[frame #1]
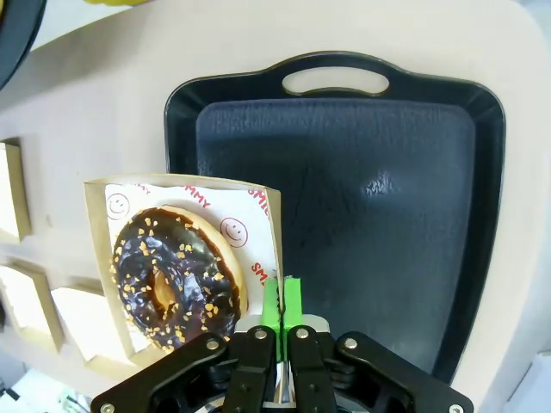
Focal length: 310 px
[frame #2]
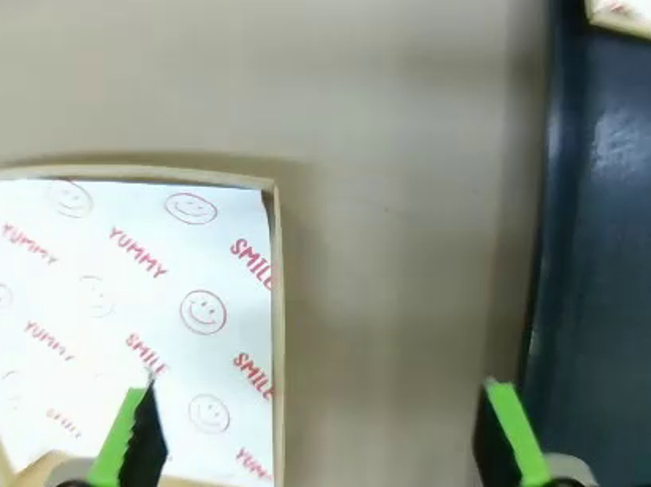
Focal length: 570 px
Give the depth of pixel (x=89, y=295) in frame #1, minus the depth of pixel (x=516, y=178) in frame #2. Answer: 15.2 cm
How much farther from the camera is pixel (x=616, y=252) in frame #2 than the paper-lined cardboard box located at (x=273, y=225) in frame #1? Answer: 3.3 cm
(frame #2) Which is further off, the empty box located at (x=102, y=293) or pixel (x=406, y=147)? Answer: the empty box located at (x=102, y=293)
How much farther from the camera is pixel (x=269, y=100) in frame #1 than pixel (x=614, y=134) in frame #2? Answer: 8.8 cm
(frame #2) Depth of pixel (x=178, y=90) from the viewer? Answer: 18.9 cm
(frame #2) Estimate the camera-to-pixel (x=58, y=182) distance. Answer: 17.9 cm
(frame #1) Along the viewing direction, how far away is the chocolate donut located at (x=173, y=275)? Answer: 14.4 cm
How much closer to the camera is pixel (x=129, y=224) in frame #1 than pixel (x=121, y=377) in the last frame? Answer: 6.9 cm
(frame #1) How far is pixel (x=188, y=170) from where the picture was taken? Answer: 27.6 cm
